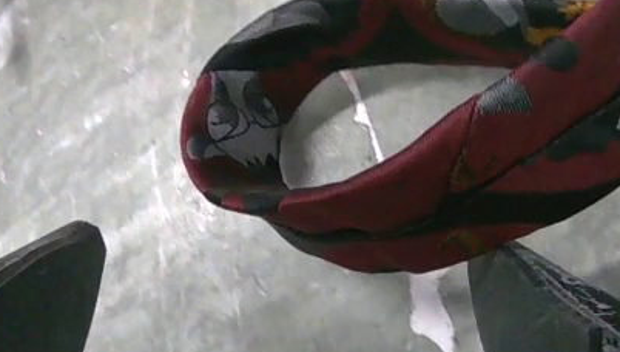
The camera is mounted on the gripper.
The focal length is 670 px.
- From where this photo was taken, how far away is the spot at pixel 187,28 in cm?
= 21.3
- Which sits in front relative to the camera, the spot at pixel 333,223 or the spot at pixel 563,226?
= spot at pixel 333,223
- How far into the scene is the spot at pixel 307,161, counting from the camera in cm?
= 18.7
- The spot at pixel 424,81 and the spot at pixel 108,150: which is further from the camera?
= spot at pixel 108,150
